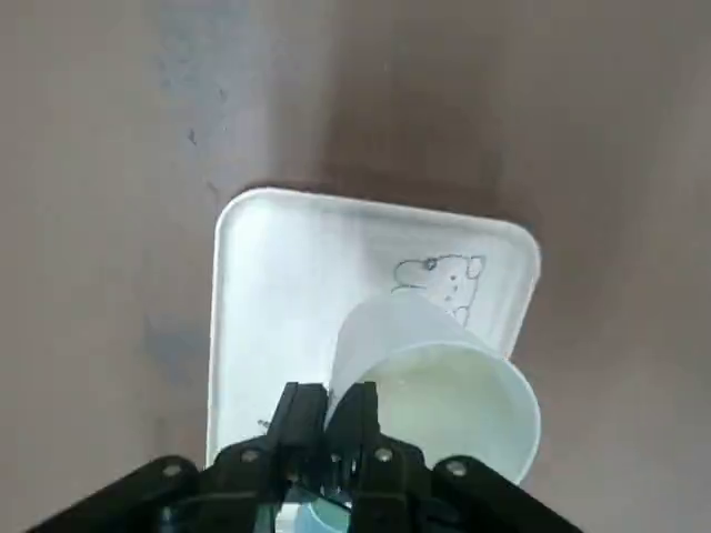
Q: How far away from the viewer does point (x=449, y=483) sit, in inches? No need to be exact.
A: 4 inches
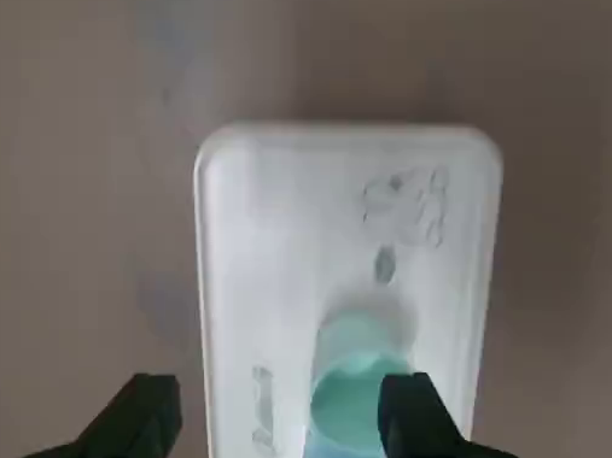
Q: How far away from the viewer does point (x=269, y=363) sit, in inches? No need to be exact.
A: 15 inches
